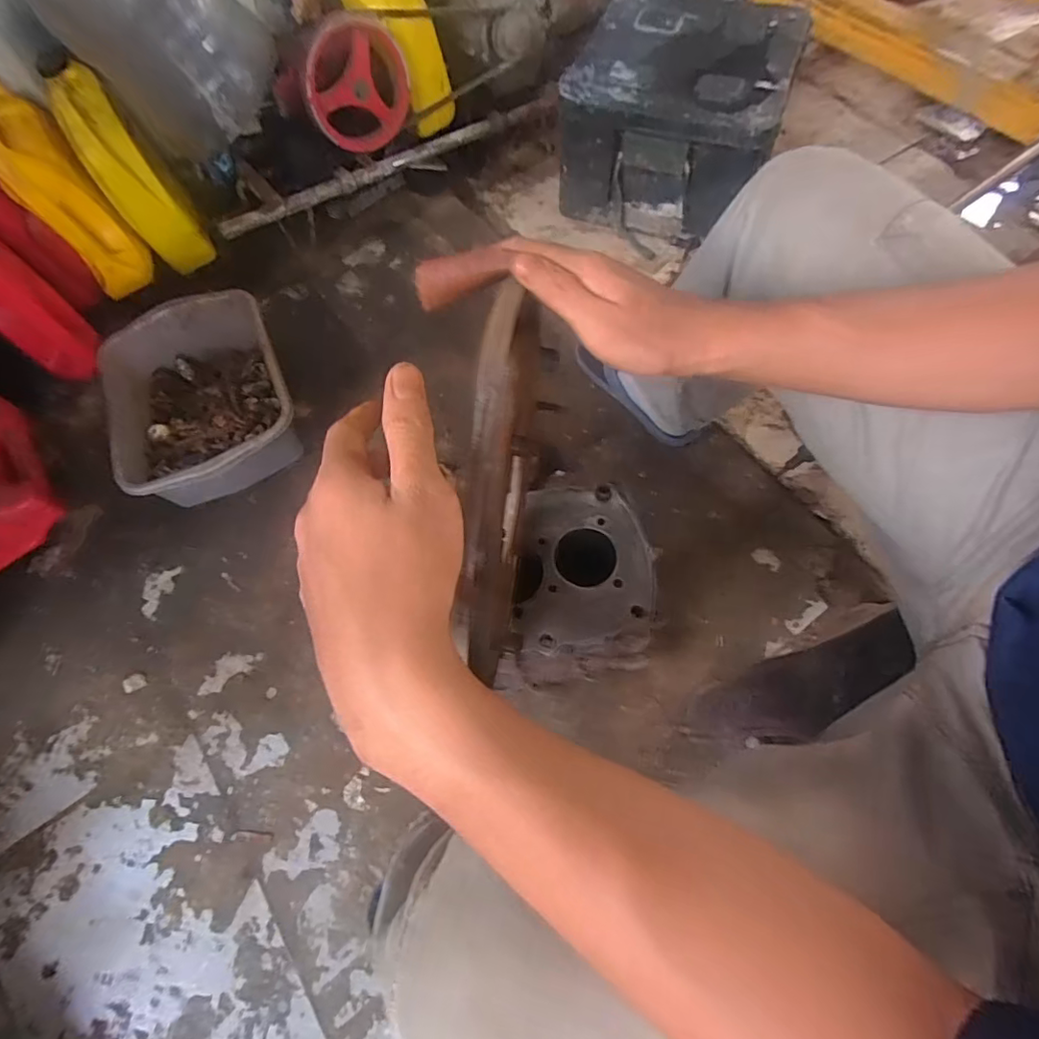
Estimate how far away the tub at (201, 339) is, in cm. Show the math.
Endpoints: (157, 306), (222, 498)
Physical span ≈ 32.5 cm
Span in pixels = √((222 − 157)² + (498 − 306)²) = 203 px
Focal length ≈ 560 px
Distance = focal length × physical span ÷ span in pixels = 560 × 32.5 ÷ 203 = 89.7 cm
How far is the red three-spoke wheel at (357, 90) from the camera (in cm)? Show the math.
Endpoints: (356, 12), (356, 155)
Physical span ≈ 24.8 cm
Span in pixels = 155 − 12 = 143 px
Distance = focal length × physical span ÷ span in pixels = 560 × 24.8 ÷ 143 = 97.1 cm
